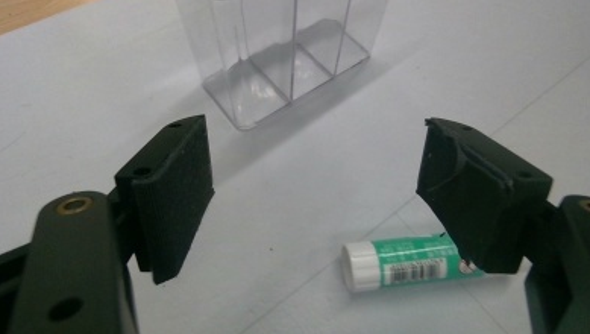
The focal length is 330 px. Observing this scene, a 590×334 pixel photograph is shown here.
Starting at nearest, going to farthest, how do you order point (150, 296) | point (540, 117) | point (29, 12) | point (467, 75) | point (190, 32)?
point (150, 296)
point (190, 32)
point (540, 117)
point (467, 75)
point (29, 12)

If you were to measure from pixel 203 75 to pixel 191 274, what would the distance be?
5.10 inches

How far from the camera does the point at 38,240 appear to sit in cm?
6.3

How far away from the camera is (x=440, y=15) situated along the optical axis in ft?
0.967

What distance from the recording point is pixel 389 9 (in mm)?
297

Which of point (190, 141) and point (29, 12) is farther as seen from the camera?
point (29, 12)

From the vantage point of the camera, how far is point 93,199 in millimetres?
75

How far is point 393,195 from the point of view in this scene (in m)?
0.209

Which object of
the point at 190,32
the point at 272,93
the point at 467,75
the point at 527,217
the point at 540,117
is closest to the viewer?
the point at 527,217

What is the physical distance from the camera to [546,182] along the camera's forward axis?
0.075 m

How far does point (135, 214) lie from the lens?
0.077 metres

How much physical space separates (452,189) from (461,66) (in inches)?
8.37

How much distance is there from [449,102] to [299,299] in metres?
0.180

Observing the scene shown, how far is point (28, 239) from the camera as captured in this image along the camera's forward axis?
18.7 centimetres

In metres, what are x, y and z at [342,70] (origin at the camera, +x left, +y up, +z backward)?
(-0.036, 0.074, -0.252)

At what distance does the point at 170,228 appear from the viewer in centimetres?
8.1

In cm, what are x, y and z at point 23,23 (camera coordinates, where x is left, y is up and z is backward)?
(25.4, 13.4, -30.4)

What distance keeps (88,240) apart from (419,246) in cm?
15.1

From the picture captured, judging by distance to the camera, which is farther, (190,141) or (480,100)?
(480,100)

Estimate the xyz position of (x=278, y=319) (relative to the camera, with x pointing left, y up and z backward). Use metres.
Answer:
(0.009, -0.080, -0.172)

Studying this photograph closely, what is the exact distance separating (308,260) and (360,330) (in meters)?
0.045

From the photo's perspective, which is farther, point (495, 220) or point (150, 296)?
point (150, 296)

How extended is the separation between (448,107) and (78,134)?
0.264 metres
